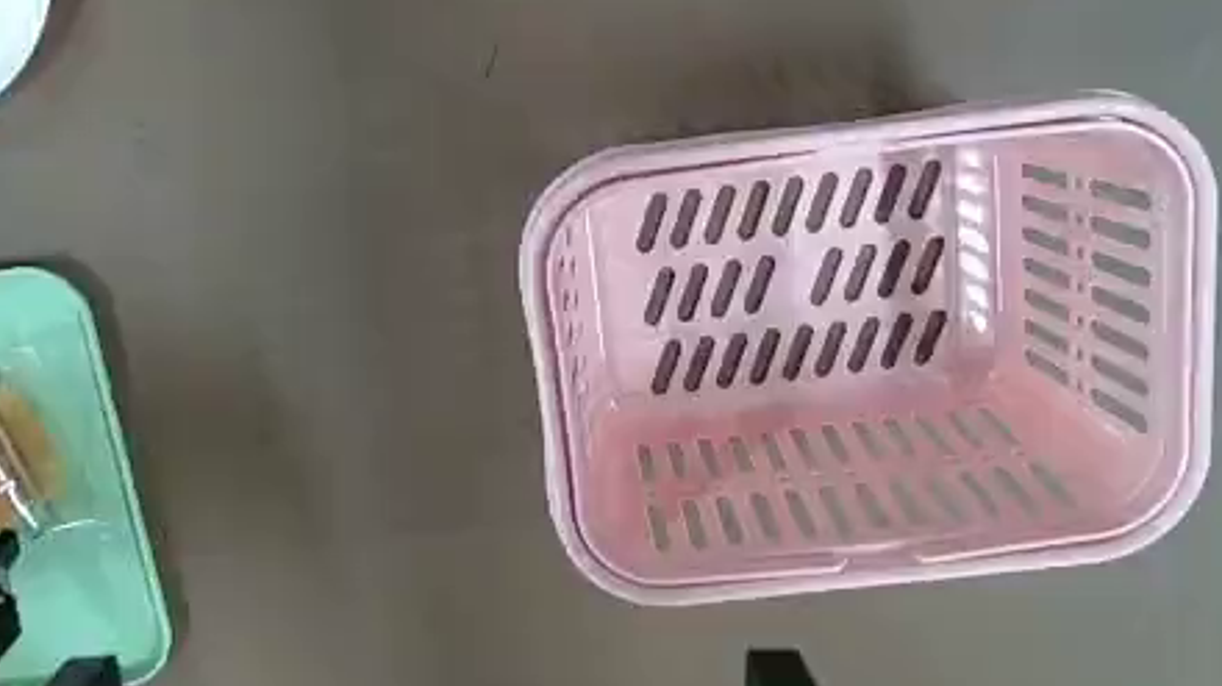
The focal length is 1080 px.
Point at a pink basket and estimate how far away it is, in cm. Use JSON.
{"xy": [879, 348], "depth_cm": 59.0}
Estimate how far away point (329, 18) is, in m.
0.565
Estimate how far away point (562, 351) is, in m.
0.451
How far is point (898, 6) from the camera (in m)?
0.548
